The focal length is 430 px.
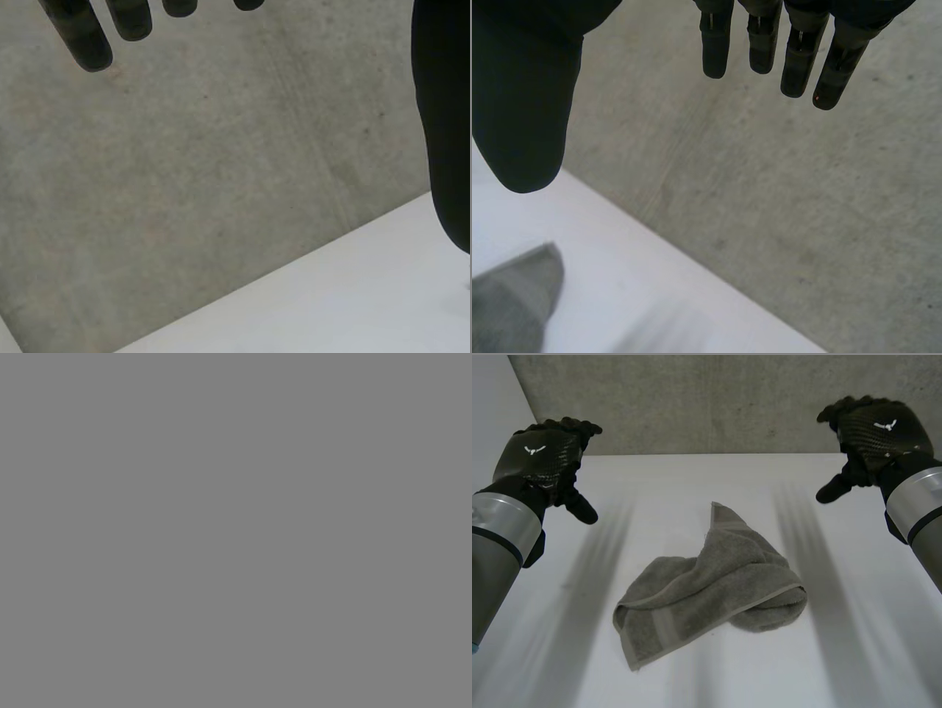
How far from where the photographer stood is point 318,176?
0.74 m

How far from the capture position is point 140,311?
72.3 cm

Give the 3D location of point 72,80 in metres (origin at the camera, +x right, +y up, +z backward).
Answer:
(-0.248, 0.148, -0.668)

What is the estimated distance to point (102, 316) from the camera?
716 mm

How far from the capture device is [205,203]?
717 mm

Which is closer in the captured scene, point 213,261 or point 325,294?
point 325,294

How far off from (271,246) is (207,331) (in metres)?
0.18

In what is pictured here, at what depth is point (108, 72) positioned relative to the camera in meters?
0.67

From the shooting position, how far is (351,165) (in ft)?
2.44

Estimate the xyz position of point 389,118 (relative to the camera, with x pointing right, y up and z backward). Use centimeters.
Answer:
(27.5, 10.4, -74.4)

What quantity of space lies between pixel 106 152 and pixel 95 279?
0.21 metres

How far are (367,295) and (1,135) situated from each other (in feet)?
1.89

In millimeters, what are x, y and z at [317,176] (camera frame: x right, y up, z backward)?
(143, 1, -737)

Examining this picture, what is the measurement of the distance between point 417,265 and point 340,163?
0.24 meters

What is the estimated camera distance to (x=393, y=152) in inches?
29.59

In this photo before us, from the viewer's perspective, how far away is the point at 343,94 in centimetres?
72.7

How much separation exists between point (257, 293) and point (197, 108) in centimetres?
31.4

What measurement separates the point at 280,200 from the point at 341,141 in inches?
5.78

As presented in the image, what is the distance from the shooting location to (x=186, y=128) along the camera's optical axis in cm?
69.9
